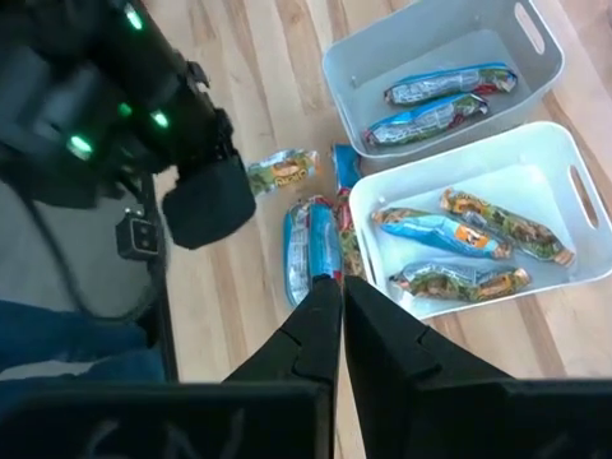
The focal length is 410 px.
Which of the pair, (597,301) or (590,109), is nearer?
(597,301)

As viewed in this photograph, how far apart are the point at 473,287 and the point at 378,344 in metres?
0.350

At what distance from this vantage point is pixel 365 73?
1.548 feet

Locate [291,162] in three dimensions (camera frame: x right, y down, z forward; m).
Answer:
(-0.013, -0.061, 0.381)

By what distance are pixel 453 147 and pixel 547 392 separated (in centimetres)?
39.4

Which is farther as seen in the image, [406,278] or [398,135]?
[398,135]

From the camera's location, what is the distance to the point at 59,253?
5.690ft

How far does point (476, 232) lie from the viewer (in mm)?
391

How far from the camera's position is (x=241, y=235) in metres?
0.512

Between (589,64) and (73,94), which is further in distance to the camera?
(589,64)

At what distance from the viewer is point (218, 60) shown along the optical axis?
0.584 m

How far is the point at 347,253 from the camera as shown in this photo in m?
0.439

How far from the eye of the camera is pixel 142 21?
236mm

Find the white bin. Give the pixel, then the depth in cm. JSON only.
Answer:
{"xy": [553, 191], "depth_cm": 39.7}

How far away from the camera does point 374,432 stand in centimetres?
7.7

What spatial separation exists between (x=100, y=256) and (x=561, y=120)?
5.437 feet

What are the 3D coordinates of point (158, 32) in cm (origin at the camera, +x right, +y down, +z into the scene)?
(-9.0, -12.0, 25.2)

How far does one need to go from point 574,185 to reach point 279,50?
0.388 m
